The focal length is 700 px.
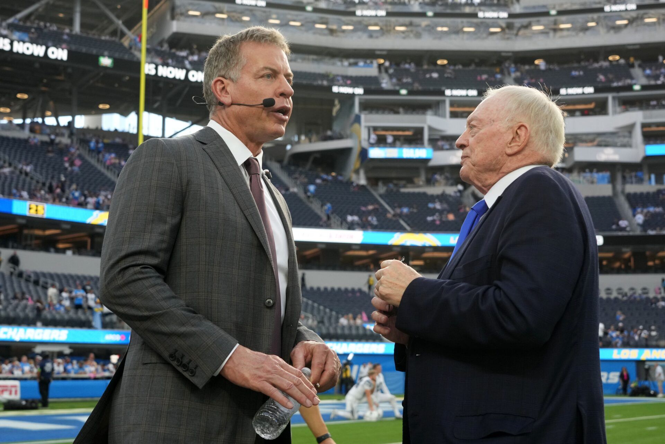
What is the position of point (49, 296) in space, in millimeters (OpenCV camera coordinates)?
(-10272, 2686, 25500)

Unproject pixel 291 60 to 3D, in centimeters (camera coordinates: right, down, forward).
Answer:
(-300, -1174, 5125)

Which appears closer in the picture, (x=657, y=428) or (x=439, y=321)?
(x=439, y=321)

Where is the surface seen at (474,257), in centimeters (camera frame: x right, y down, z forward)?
(52, 13, 260)

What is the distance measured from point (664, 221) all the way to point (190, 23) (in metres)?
33.4

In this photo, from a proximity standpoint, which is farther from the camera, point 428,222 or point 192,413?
point 428,222

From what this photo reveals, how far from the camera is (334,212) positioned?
43.1m

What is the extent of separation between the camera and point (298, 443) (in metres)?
11.3

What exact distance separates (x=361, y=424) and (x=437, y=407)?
1277 cm

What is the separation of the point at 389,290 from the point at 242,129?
0.90 metres

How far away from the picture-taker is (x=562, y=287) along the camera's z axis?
7.74ft

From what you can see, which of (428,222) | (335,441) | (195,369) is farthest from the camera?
(428,222)

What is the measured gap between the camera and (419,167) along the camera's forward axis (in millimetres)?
50531

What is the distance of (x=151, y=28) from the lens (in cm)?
5091

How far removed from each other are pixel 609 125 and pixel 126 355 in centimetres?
5145

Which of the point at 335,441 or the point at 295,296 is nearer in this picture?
the point at 295,296

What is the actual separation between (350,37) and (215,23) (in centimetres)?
1019

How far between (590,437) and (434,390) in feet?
1.78

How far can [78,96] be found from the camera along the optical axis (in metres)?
46.2

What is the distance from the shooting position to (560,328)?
2.45 m

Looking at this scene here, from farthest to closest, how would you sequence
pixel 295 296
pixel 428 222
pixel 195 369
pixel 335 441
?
pixel 428 222, pixel 335 441, pixel 295 296, pixel 195 369

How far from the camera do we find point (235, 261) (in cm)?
255

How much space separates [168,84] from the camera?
4262 cm
